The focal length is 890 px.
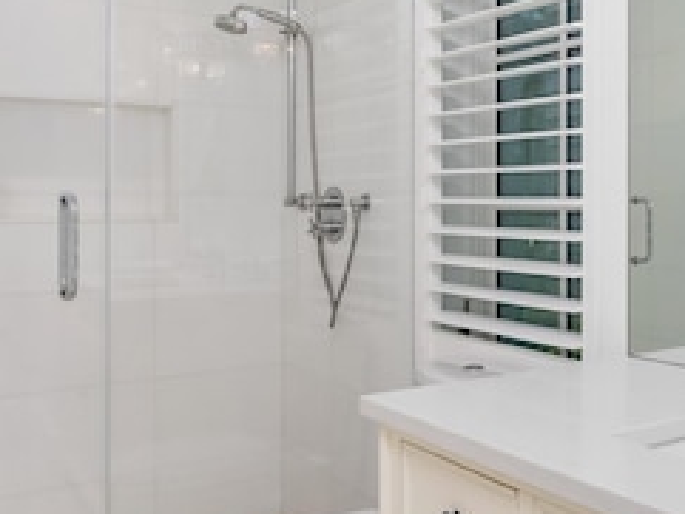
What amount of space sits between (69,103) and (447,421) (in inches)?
64.7

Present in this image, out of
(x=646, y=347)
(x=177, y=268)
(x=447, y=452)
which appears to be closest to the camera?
(x=447, y=452)

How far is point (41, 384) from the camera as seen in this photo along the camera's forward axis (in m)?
2.66

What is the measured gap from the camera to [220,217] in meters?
2.58

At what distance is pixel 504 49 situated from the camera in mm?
2120

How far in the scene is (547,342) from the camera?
6.52 feet

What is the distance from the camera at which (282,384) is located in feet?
8.82

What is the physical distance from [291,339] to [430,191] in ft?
1.98

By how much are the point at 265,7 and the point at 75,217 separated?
0.76 m

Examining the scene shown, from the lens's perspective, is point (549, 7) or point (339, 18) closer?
point (549, 7)

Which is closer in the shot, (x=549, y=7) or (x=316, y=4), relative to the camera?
(x=549, y=7)

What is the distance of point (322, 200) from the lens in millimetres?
2634

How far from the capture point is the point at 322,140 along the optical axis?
2.62 m

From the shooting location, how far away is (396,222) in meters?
2.55

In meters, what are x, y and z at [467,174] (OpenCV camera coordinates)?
(0.32, -0.21, 2.25)

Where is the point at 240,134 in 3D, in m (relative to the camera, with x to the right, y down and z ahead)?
(-0.26, -0.34, 2.58)

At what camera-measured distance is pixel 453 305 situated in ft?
7.85

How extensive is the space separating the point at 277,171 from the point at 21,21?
766 mm

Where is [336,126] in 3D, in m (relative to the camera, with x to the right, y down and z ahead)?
(0.00, -0.38, 2.60)

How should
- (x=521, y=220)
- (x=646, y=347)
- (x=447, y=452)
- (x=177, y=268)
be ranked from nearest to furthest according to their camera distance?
(x=447, y=452), (x=646, y=347), (x=521, y=220), (x=177, y=268)

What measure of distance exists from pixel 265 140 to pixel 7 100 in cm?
66

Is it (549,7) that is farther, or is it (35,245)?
(35,245)

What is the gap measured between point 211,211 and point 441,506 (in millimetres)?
1392
